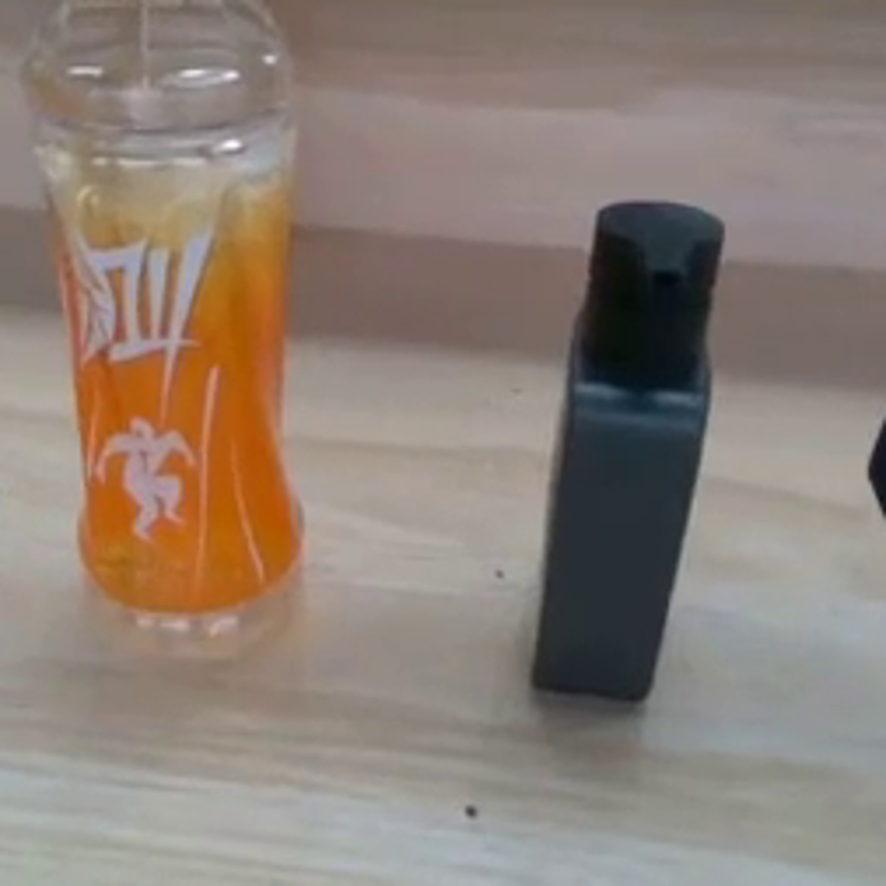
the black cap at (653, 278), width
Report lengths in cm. roughly 2.6 centimeters
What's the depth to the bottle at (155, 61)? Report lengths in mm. 250 millimeters from the camera.
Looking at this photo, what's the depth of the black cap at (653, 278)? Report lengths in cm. Roughly 24.8 centimeters.
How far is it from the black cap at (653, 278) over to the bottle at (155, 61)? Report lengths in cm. approx 11.8 centimeters
